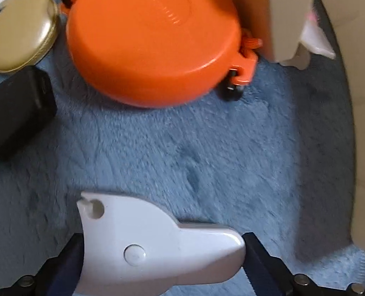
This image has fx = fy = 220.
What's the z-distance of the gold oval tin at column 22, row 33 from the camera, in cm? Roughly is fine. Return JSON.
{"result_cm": 8}
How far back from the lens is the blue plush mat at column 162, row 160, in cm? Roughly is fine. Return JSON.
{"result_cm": 10}
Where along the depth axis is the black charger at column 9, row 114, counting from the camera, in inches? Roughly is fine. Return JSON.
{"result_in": 3}
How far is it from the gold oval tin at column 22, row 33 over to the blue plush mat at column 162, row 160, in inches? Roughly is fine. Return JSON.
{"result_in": 4}
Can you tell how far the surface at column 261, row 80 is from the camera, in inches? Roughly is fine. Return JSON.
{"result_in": 4}
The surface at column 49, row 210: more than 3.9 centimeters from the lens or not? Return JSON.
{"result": true}
